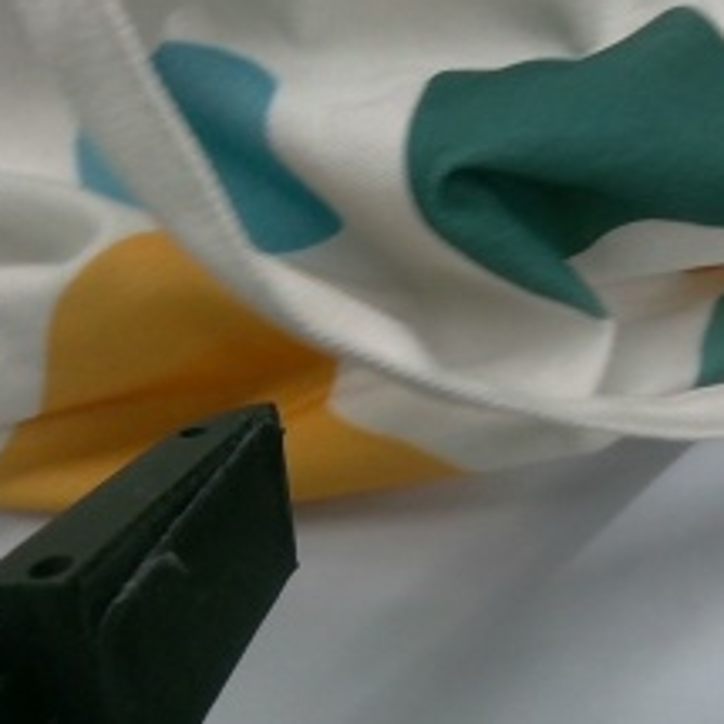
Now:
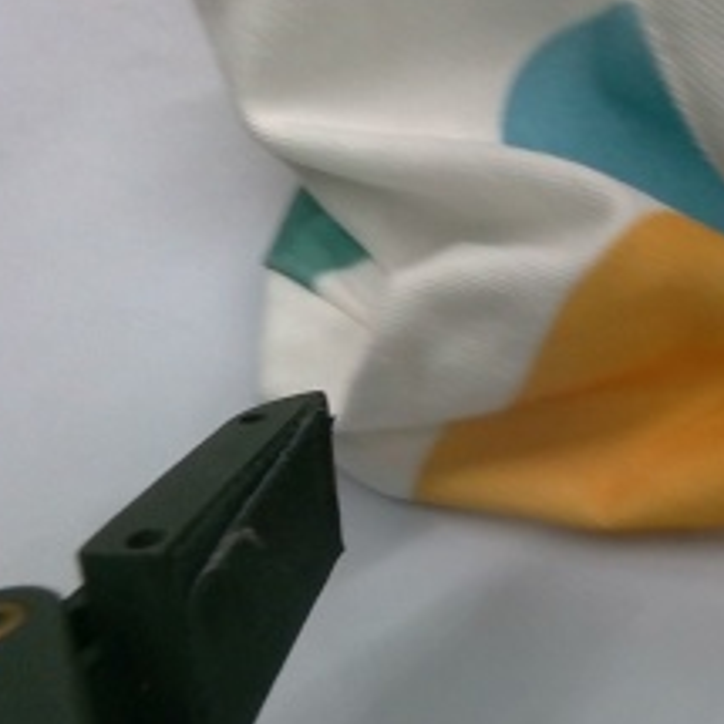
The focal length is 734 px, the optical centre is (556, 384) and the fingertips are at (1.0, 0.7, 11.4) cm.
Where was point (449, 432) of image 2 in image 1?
[14, 439]
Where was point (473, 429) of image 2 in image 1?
[35, 435]
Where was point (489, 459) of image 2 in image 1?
[53, 462]
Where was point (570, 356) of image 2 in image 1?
[90, 363]
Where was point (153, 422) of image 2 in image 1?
out of view
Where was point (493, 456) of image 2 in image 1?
[56, 459]
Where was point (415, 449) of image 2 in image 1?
out of view
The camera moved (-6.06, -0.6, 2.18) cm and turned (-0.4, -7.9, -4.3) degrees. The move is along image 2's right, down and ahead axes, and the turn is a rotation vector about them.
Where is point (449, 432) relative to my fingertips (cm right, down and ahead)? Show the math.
Match in image 1: (14, 439)
Lens distortion: small
With the camera's turn undone = (14, 439) rotated by (0.4, 7.9, 4.3) degrees = (155, 396)
Disparity in x = 155 - 449 = -294 px
Pixels from centre = 155 - 556 = -401 px
Depth = (focal length * move right - pixels from centre * move ahead) / disparity = (734 * (-6.06) - (-401) * 2.18) / (-294) = (-4448.04 - (-874.18)) / (-294) = -3573.86 / (-294) = 12.2 cm
Right of the camera = (x - centre x) * depth / focal length = (449 - 556) * 12.2 / 734 = -1.8 cm
Down from the camera = (y - centre y) * depth / focal length = (432 - 384) * 12.2 / 734 = 0.8 cm
Offset = (right, down, depth) - fingertips = (-1.8, 0.8, 12.2) - (1.0, 0.7, 11.4) = (-2.8, 0.1, 0.8) cm
Between the fingers? maybe
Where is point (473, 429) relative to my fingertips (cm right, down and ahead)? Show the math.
Match in image 1: (35, 435)
Lens distortion: small
With the camera's turn undone = (35, 435) rotated by (0.4, 7.9, 4.3) degrees = (173, 394)
Disparity in x = 173 - 473 = -300 px
Pixels from centre = 173 - 556 = -383 px
Depth = (focal length * move right - pixels from centre * move ahead) / disparity = (734 * (-6.06) - (-383) * 2.18) / (-300) = (-4448.04 - (-834.94)) / (-300) = -3613.1 / (-300) = 12.0 cm
Right of the camera = (x - centre x) * depth / focal length = (473 - 556) * 12.0 / 734 = -1.4 cm
Down from the camera = (y - centre y) * depth / focal length = (429 - 384) * 12.0 / 734 = 0.7 cm
Offset = (right, down, depth) - fingertips = (-1.4, 0.7, 12.0) - (1.0, 0.7, 11.4) = (-2.4, 0.0, 0.6) cm
Between the fingers? maybe
